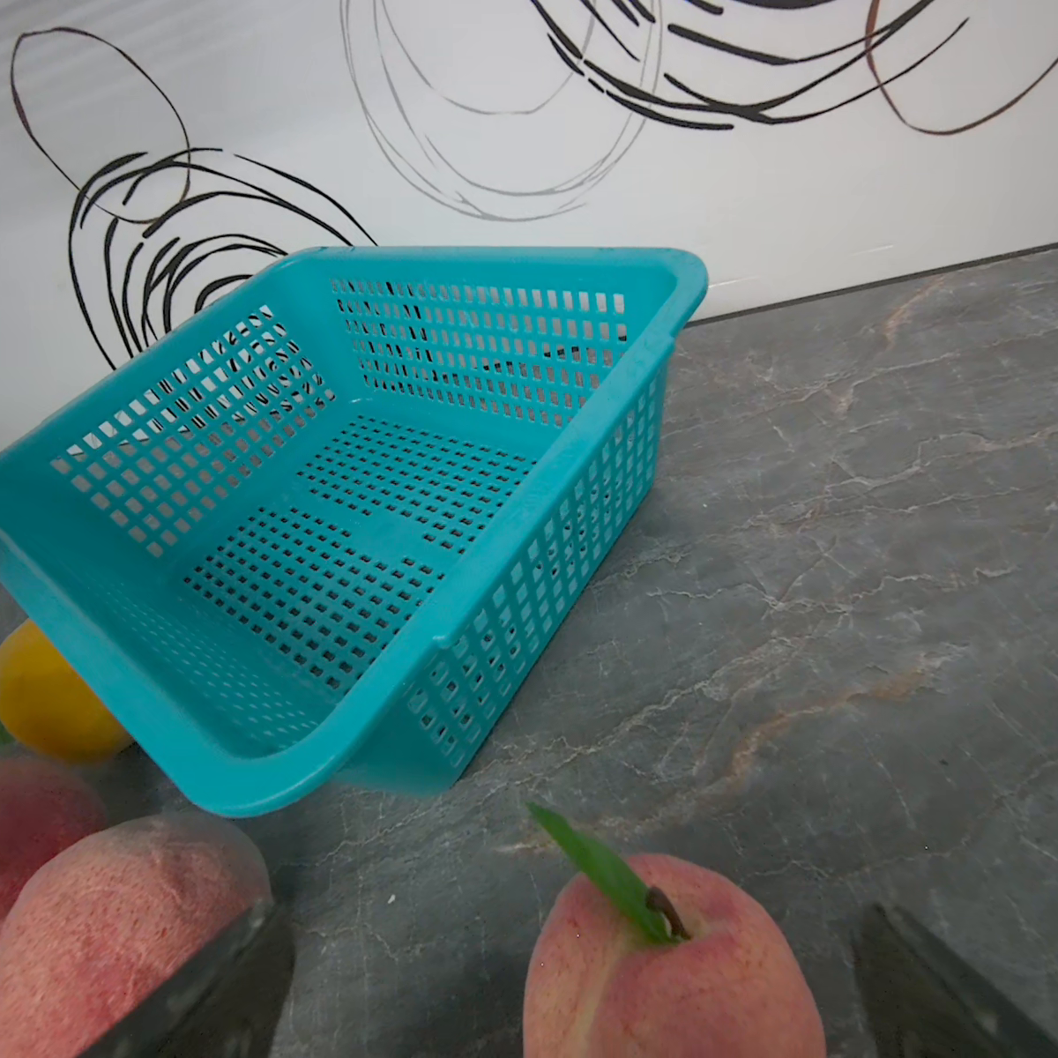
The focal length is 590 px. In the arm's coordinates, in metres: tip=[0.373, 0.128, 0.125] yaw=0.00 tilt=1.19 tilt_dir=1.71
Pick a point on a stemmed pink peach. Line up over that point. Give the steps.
Stemmed pink peach: at (671, 962)
Spot straight below the gripper: (660, 930)
Error right in the image: about 0.003 m
Error up in the image: about -0.006 m
Image right, in the arm's axes = (cos(yaw), sin(yaw)) = (cos(0.00), sin(0.00)) = (1.000, 0.000)
Image up, in the arm's axes = (-sin(yaw), cos(yaw)) = (0.000, 1.000)
Move = error right * image right + error up * image up = 0.003 * (1.000, 0.000) + (-0.006) * (0.000, 1.000) = (0.003, -0.006) m
Target = tip + move = (0.373, 0.128) + (0.003, -0.006) = (0.376, 0.122) m
Length of the move = sqrt(0.003^2 + (-0.006)^2) = 0.007 m
Lined up already (within 0.02 m)? 0.007 < 0.02, so yes
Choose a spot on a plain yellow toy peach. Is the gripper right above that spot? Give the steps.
Plain yellow toy peach: at (49, 697)
Spot straight below the gripper: (660, 930)
Error right in the image: about -0.281 m
Error up in the image: about 0.095 m
Image right, in the arm's axes = (cos(yaw), sin(yaw)) = (cos(0.00), sin(0.00)) = (1.000, 0.000)
Image up, in the arm's axes = (-sin(yaw), cos(yaw)) = (0.000, 1.000)
Move = error right * image right + error up * image up = -0.281 * (1.000, 0.000) + 0.095 * (0.000, 1.000) = (-0.281, 0.095) m
Target = tip + move = (0.373, 0.128) + (-0.281, 0.095) = (0.092, 0.223) m
Length of the move = sqrt((-0.281)^2 + 0.095^2) = 0.297 m
Lined up (within 0.02 m)? 0.297 >= 0.02, so no
